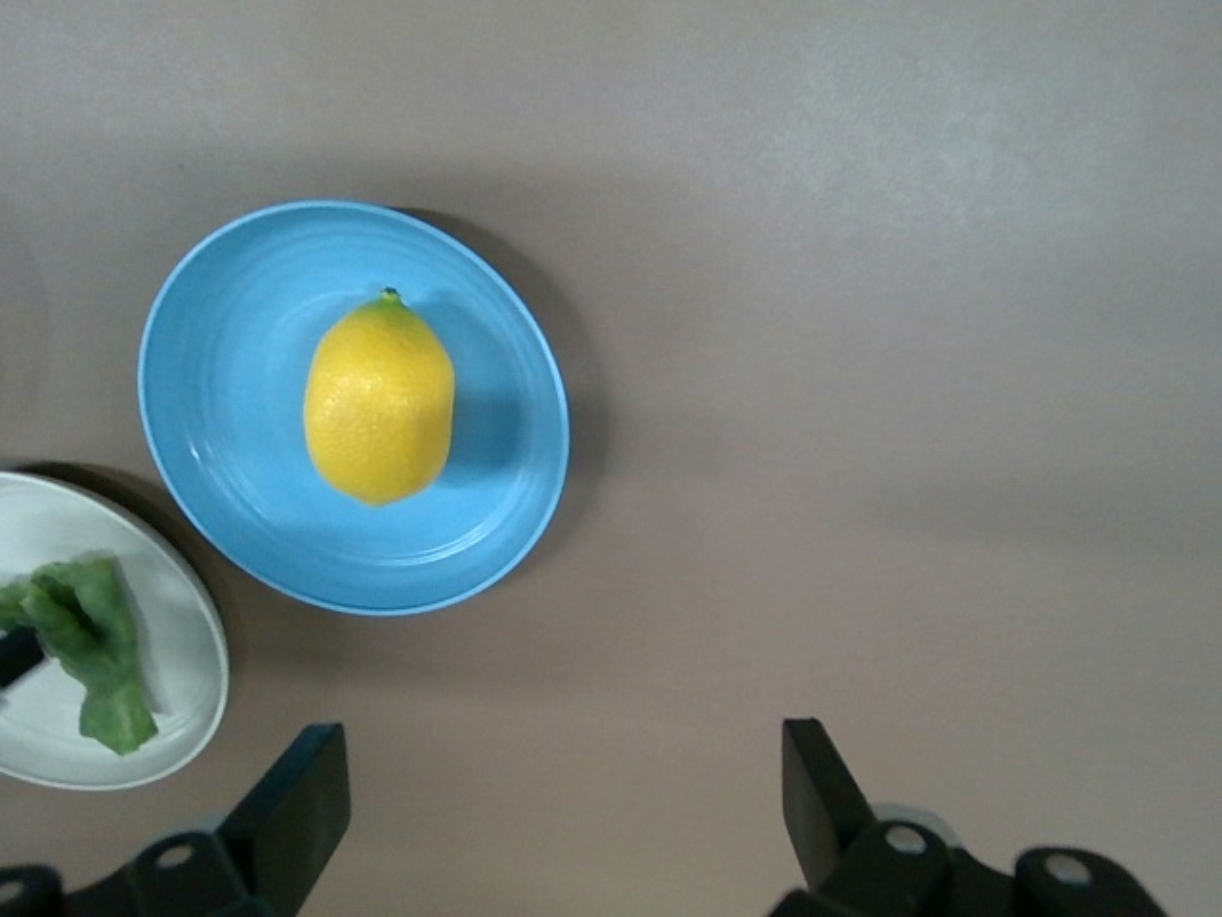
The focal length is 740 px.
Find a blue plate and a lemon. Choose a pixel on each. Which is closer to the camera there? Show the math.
Blue plate: pixel (218, 383), depth ≈ 34.2 cm
Lemon: pixel (382, 404), depth ≈ 29.1 cm
Compare the depths: 29.1 < 34.2
Closer: lemon
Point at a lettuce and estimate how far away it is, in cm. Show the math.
Pixel: (88, 640)
Edges: (52, 564), (100, 744)
Apparent size = sqrt((100 - 52)^2 + (744 - 564)^2) = 186 px
Actual size ≈ 9.9 cm
Depth = focal length * actual size / apparent size = 740 * 9.9 / 186 = 39.4 cm
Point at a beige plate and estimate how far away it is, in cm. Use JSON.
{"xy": [161, 633], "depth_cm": 39.5}
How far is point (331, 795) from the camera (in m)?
0.141
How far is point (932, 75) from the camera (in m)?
0.294
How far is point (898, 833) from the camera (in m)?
0.105
